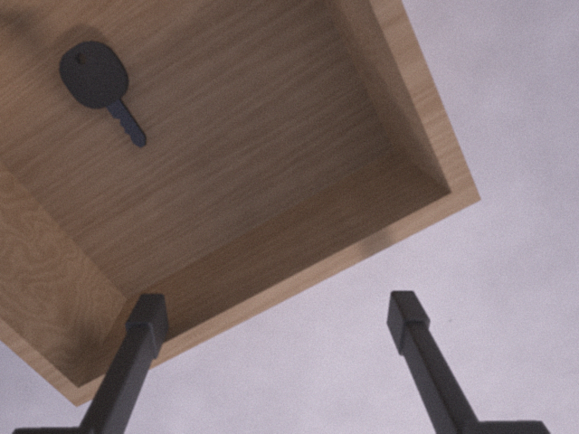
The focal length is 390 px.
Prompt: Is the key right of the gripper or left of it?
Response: Left

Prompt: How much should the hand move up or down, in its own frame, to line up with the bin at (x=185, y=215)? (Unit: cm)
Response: Up 1.5 centimeters

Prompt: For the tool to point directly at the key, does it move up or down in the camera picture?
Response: Up

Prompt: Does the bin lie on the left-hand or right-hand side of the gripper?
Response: Left

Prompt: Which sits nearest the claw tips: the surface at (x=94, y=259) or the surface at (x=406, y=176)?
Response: The surface at (x=406, y=176)

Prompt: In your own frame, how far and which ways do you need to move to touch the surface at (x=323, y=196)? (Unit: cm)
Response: Right 1.9 centimeters, then up 2.6 centimeters, then forward 4.1 centimeters

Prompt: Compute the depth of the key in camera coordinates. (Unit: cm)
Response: Roughly 14.3 centimeters

